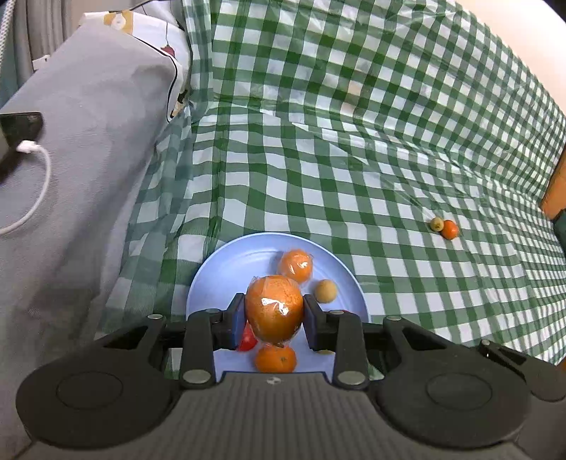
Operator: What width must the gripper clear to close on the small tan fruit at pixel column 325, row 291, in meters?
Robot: 0.03 m
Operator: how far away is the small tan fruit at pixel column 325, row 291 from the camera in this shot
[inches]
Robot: 11 in
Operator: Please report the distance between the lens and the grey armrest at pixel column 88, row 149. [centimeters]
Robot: 19 cm
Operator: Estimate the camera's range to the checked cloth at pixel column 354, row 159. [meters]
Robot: 0.46 m
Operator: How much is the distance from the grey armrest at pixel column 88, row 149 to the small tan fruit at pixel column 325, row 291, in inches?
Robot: 11 in
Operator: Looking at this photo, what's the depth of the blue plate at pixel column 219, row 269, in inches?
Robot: 11 in
